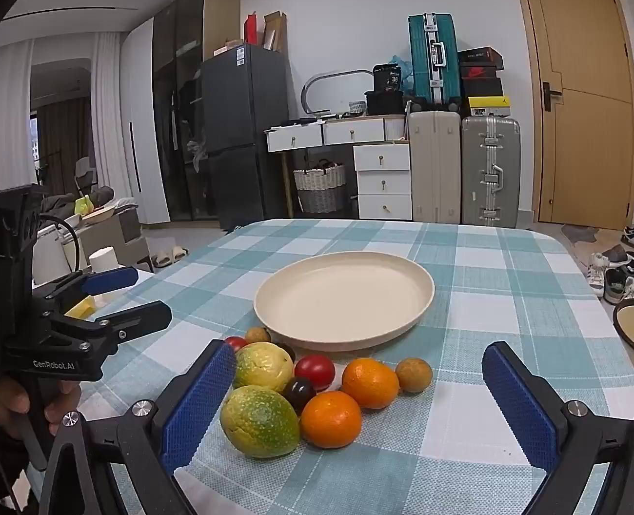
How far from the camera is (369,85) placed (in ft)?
7.589

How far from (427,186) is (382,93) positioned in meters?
0.759

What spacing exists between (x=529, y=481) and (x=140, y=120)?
4348 mm

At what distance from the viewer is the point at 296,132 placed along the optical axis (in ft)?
7.372

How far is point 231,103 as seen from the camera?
7.962ft

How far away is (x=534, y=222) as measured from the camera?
7.330 feet

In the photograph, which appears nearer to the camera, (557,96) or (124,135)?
(557,96)

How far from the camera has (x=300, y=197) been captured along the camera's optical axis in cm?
244.9

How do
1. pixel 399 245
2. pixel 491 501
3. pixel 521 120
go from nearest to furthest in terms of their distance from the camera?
pixel 491 501 → pixel 399 245 → pixel 521 120

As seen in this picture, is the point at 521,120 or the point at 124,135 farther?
the point at 124,135

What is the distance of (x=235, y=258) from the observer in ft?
1.757

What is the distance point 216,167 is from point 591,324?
3069 mm

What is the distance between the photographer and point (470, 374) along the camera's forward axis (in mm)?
208

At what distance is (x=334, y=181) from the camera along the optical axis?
2.254 meters

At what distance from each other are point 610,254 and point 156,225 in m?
4.775

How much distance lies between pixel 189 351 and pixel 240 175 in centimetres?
262.1

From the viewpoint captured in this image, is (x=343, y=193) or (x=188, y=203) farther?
(x=188, y=203)

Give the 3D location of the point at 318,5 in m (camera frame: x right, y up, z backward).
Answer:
(-0.095, 2.460, -2.162)

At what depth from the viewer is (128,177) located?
331.8cm

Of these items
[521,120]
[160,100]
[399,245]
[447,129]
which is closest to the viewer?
[399,245]

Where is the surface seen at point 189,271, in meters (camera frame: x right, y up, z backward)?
(-0.231, -0.024, -0.506)

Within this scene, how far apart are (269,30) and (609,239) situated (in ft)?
12.530

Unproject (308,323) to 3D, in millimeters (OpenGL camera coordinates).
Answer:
(-10, -69, -312)
